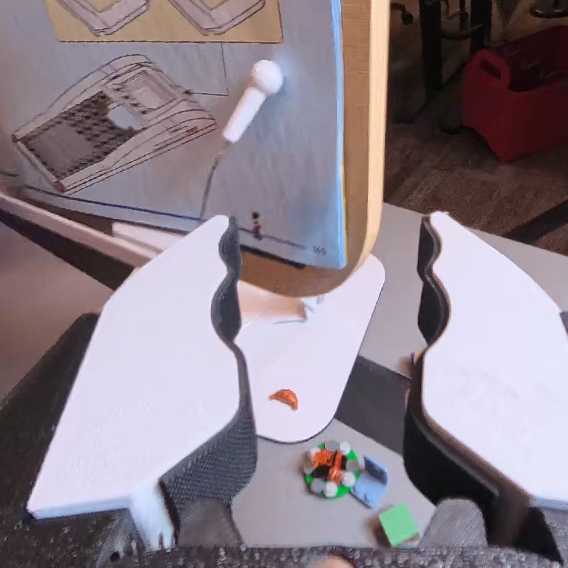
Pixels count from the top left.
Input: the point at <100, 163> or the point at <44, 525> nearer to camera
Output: the point at <44, 525>
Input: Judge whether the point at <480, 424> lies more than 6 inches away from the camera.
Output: nope
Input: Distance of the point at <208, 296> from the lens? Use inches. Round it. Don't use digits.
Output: four inches
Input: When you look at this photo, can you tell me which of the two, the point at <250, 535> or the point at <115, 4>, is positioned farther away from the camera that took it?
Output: the point at <250, 535>
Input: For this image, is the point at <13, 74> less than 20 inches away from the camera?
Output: yep
